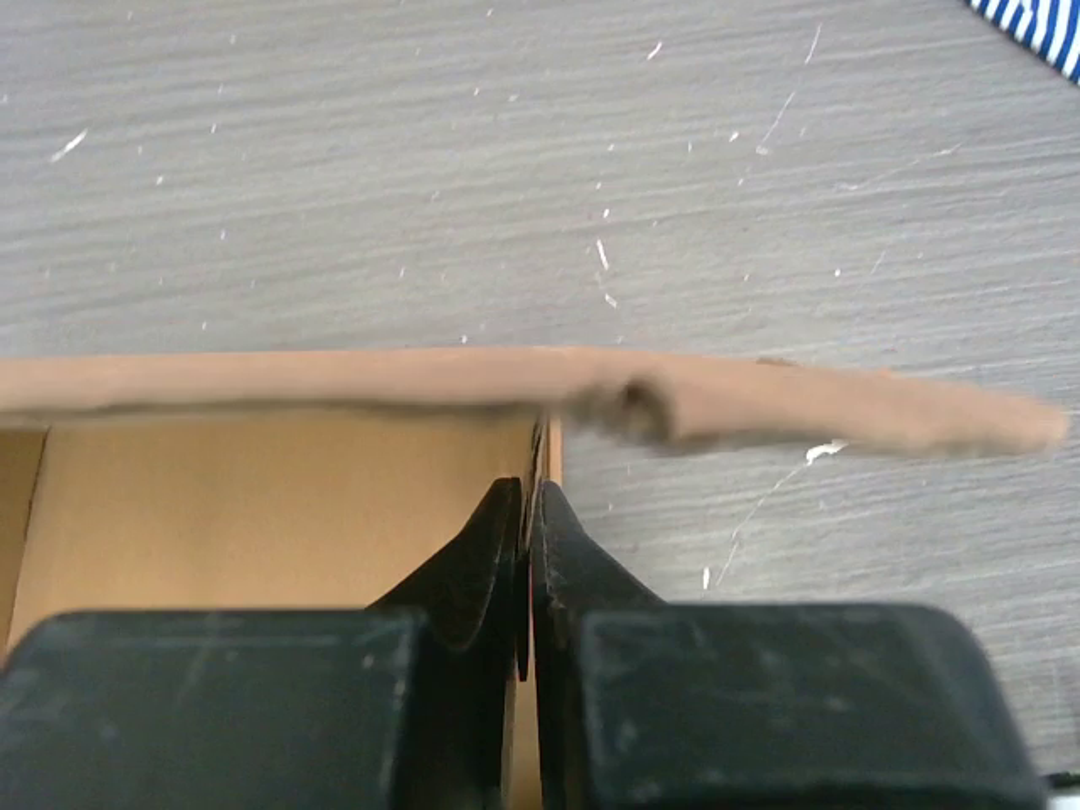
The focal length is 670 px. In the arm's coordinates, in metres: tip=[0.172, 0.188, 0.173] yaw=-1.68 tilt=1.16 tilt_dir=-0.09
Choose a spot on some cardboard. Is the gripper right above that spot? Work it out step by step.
Cardboard: at (186, 480)
Where the gripper would land: (542, 552)
Error right in the image ≈ -0.173 m
Error up in the image ≈ 0.034 m
Image right, in the arm's axes = (cos(yaw), sin(yaw)) = (cos(-1.68), sin(-1.68)) = (-0.109, -0.994)
Image up, in the arm's axes = (-sin(yaw), cos(yaw)) = (0.994, -0.109)
Move = error right × image right + error up × image up = -0.173 × (-0.109, -0.994) + 0.034 × (0.994, -0.109) = (0.053, 0.168) m
Target = tip + move = (0.172, 0.188) + (0.053, 0.168) = (0.225, 0.356) m
Distance to move = √(0.053² + 0.168²) = 0.176 m
Lined up (within 0.02 m)? 0.176 ≥ 0.02, so no
